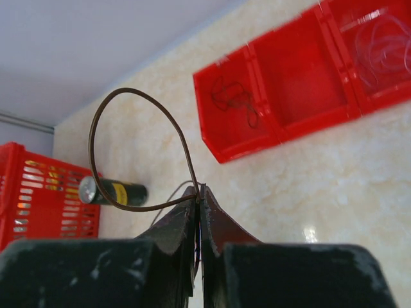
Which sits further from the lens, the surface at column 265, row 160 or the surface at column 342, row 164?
the surface at column 265, row 160
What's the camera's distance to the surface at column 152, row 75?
approximately 68.8 cm
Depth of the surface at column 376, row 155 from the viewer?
approximately 36.3 cm
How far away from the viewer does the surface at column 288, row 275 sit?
approximately 3.1 cm
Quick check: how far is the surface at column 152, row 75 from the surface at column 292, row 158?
approximately 45.1 cm
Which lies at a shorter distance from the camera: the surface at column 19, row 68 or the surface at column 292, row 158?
the surface at column 292, row 158
